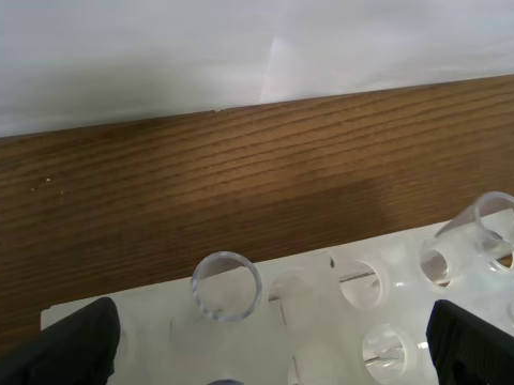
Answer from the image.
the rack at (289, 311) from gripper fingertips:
1.8 centimetres
